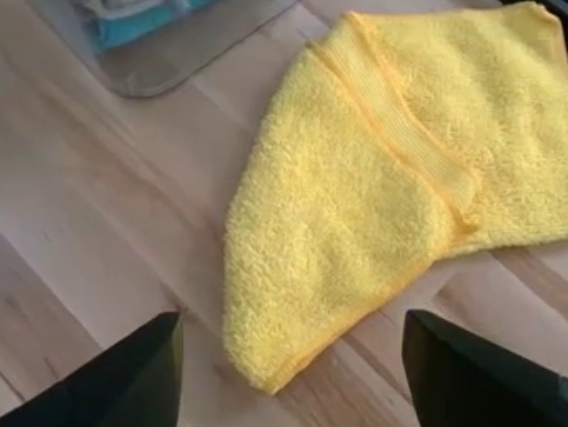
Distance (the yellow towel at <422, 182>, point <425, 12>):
13.1 cm
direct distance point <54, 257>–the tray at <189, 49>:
14.6 cm
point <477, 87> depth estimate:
32.3 cm
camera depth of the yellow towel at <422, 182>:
28.5 cm
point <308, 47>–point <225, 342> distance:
16.9 cm
